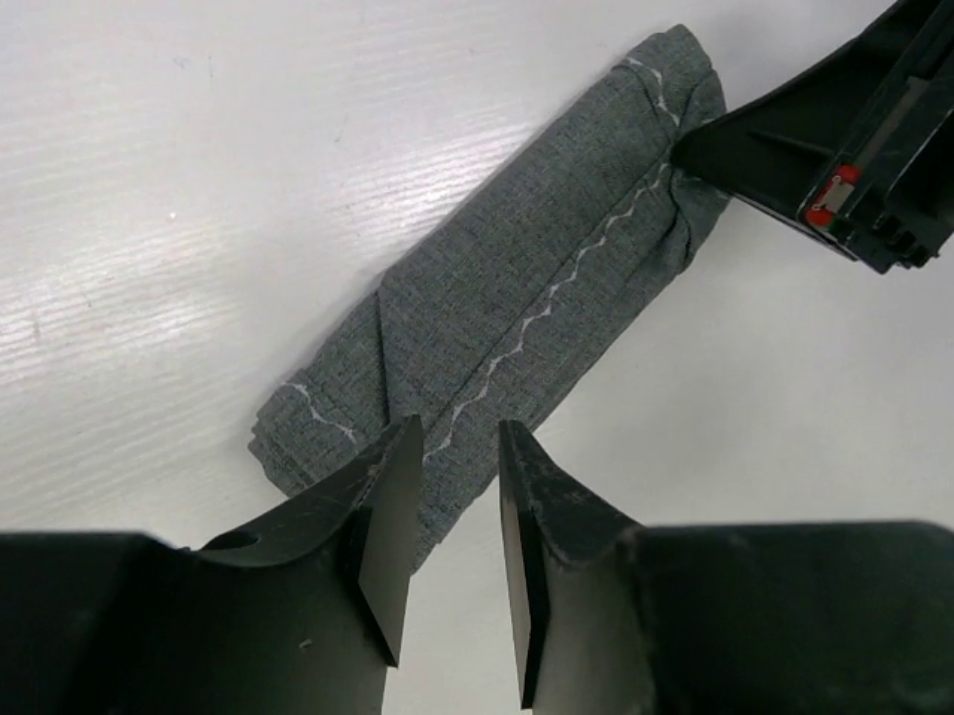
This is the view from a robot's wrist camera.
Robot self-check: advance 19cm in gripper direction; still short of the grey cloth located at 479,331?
no
